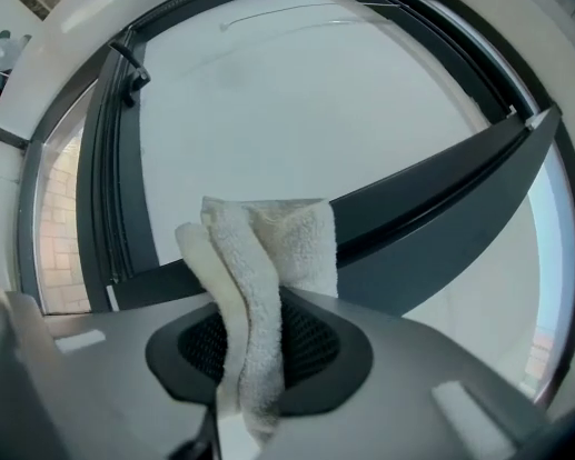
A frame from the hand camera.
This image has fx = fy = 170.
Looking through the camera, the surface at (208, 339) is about 2.8 in away.
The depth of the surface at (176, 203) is 8.3 in.
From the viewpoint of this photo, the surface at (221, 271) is 3.4 in away.
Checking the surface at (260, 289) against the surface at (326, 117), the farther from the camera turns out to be the surface at (326, 117).
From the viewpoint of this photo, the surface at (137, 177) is 7.8 in away.
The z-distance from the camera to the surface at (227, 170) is 8.4 in.
